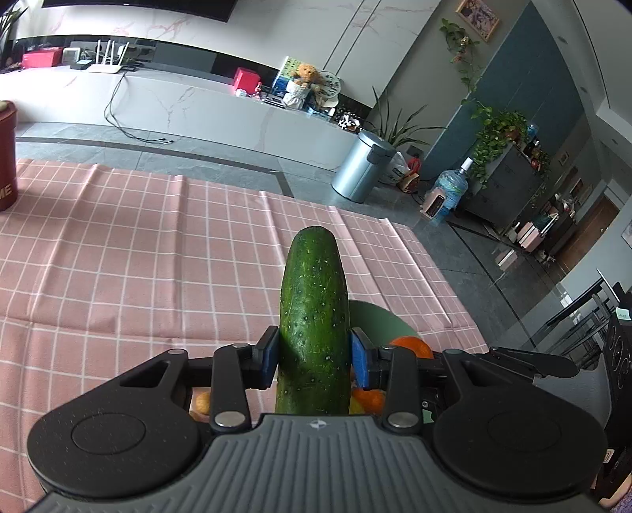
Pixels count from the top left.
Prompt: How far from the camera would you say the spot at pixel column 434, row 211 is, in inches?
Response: 87.2

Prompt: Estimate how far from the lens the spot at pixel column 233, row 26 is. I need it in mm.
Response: 1240

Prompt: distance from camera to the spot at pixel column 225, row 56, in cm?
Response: 141.6

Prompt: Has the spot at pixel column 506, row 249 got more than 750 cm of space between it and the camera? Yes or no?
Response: no

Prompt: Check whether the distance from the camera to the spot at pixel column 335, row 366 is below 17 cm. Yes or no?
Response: yes

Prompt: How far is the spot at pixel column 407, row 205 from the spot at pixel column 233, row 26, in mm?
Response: 1786

